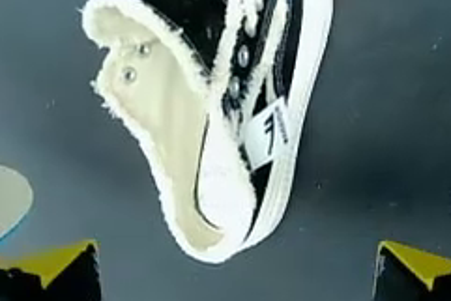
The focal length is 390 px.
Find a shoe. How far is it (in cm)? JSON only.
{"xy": [216, 45], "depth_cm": 18.5}
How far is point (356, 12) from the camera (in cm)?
25.4
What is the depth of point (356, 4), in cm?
25.4
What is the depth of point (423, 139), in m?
0.229
